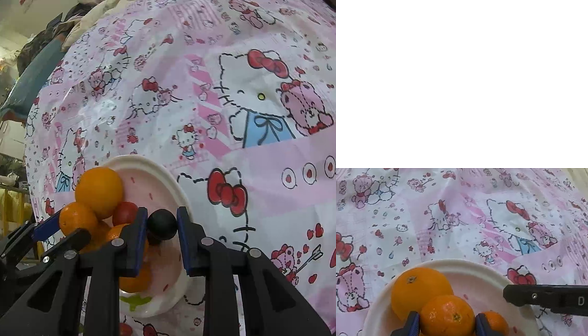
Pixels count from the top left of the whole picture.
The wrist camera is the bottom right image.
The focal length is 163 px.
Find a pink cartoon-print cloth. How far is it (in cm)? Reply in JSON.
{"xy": [419, 212], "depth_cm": 23.2}
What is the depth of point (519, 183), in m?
0.319
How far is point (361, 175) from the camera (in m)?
0.237
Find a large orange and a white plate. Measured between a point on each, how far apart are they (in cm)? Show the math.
Large orange: at (419, 291), depth ≈ 13.9 cm
White plate: at (533, 331), depth ≈ 16.8 cm
Gap across the image ≈ 13.8 cm
Depth gap = 16.8 − 13.9 = 2.9 cm
Straight-line distance = √(gap across the image² + depth gap²) = √(13.8² + 2.9²) = 14.1 cm
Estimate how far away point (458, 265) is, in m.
0.200
